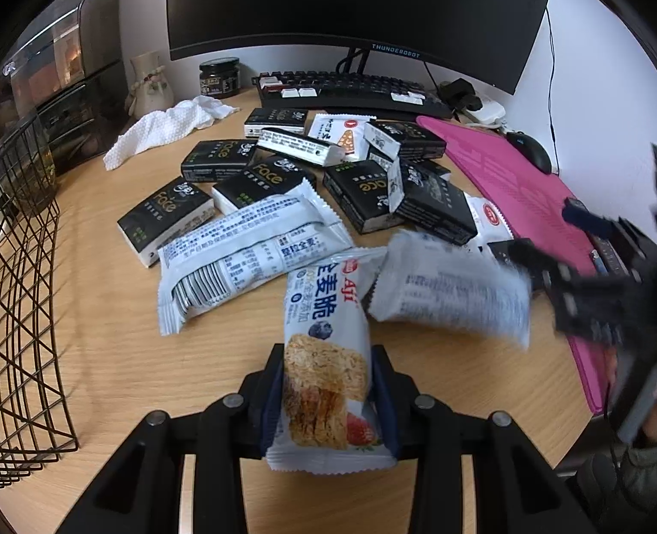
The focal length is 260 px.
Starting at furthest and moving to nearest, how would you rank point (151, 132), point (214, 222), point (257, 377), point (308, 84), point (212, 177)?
point (308, 84) > point (151, 132) > point (212, 177) > point (214, 222) > point (257, 377)

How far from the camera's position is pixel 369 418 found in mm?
86

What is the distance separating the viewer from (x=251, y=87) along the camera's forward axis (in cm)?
36.7

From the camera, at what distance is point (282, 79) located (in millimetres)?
310

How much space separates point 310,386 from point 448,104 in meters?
0.54

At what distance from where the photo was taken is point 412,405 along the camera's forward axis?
0.07 meters

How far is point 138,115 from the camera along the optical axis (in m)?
0.27

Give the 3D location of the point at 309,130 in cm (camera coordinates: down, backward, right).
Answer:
(-14.1, -24.6, -1.9)

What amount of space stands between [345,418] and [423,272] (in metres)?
0.08

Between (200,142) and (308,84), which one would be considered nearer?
(200,142)

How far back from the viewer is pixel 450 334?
14.5 cm

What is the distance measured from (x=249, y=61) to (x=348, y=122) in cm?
27.3

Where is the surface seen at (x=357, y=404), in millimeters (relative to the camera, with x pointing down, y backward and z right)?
(51, -88, 11)

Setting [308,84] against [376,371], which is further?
[308,84]

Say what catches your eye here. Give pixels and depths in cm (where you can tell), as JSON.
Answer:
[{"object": "blurred wrapper", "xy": [449, 299], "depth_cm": 11.9}, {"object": "white wrapper", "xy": [243, 257], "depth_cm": 13.0}, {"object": "cracker packet", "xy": [327, 334], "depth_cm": 10.6}, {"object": "desk", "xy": [115, 355], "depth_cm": 11.0}, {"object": "wire basket", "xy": [21, 291]}]

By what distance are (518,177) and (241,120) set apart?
0.39m

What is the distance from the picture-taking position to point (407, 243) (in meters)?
0.13

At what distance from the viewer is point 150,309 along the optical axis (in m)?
0.13
